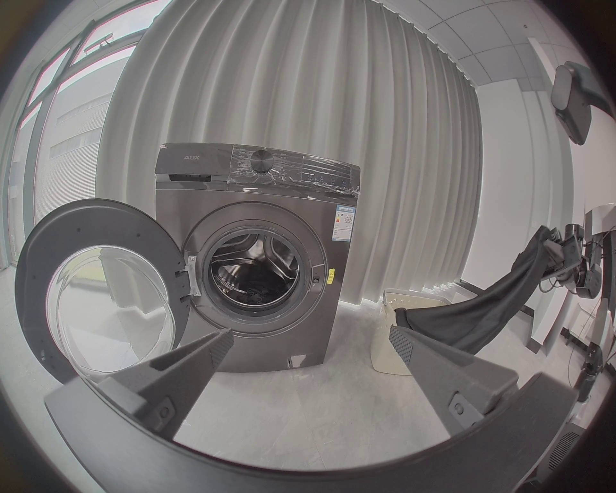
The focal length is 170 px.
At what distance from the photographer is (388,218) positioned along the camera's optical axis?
1.086 m

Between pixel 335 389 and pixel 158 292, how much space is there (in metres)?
0.714

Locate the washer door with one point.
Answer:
[96,288]

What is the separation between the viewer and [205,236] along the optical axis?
1.350 feet

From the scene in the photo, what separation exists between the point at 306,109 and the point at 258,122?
281 mm

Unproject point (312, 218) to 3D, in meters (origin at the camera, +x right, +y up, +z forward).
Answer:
(0.015, 0.079, 0.469)

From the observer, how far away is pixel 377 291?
48.05 inches

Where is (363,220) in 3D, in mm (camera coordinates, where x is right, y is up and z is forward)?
(370, 170, 1056)

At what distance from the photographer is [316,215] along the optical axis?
46.8 cm

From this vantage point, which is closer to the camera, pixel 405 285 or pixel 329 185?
pixel 329 185

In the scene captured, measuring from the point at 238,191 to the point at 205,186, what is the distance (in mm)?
89

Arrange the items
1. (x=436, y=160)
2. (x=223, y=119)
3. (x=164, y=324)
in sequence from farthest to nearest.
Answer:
1. (x=436, y=160)
2. (x=223, y=119)
3. (x=164, y=324)

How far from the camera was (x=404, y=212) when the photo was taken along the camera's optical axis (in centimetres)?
110.9

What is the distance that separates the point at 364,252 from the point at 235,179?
0.938 meters

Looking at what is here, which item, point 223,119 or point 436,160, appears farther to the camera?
point 436,160

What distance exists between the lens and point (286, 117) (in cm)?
73.8

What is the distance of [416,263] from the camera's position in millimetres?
1298

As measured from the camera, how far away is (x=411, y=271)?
1310mm
